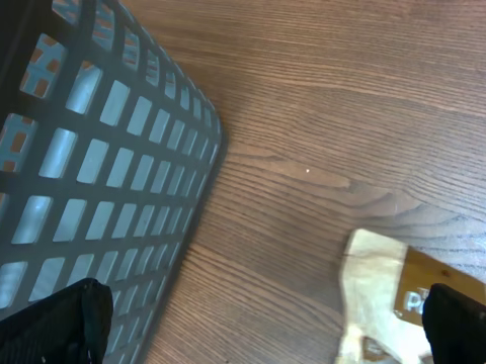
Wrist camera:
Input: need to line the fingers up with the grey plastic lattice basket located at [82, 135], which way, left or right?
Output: Left
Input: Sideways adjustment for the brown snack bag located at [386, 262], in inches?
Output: 4.2in right
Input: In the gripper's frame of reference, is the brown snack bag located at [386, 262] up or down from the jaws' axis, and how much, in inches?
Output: 4.6in down
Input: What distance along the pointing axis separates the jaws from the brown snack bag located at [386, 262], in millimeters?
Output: 156mm
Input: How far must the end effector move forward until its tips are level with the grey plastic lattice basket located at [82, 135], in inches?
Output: 3.9in
